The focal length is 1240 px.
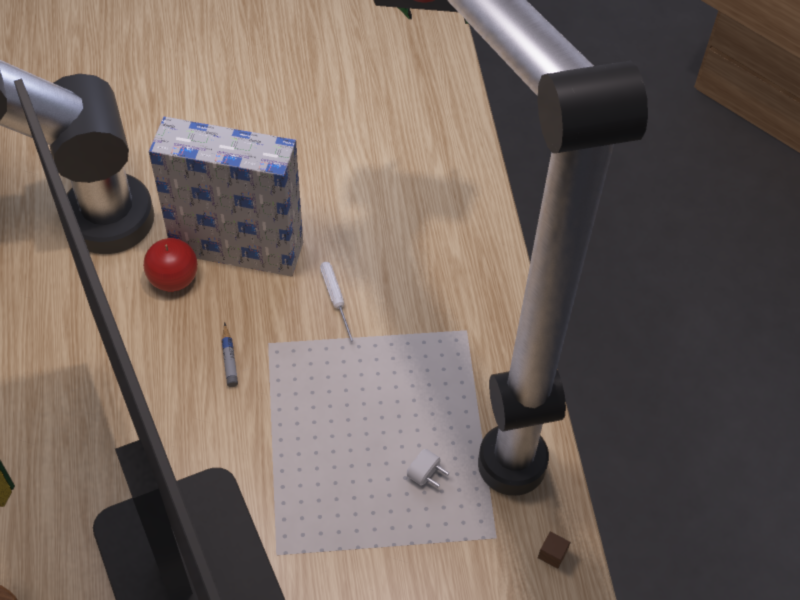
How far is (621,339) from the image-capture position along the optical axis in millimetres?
2508

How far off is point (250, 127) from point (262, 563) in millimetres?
654

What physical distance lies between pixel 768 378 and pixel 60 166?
1.545 meters

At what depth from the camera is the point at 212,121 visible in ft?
5.746

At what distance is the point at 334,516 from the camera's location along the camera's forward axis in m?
1.422

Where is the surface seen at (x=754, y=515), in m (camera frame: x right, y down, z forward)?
(0.659, 0.401, 2.300)

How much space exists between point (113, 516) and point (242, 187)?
40.9 cm

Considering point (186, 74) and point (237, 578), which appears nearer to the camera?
point (237, 578)

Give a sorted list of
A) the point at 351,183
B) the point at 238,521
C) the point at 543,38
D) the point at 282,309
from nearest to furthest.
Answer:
1. the point at 543,38
2. the point at 238,521
3. the point at 282,309
4. the point at 351,183

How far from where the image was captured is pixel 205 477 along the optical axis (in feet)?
4.707

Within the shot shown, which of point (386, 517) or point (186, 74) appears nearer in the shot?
point (386, 517)

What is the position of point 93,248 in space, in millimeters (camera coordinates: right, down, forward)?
(-398, -67, 1606)

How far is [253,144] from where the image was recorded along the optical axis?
1459mm

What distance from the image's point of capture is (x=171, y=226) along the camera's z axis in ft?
5.146

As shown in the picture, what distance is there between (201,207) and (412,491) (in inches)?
17.01

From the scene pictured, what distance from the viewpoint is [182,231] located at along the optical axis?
5.159 ft

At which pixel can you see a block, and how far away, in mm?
[554,550], 1378 mm

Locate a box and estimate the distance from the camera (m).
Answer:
(229, 194), 1.487 m

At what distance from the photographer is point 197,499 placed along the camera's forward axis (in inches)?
55.87
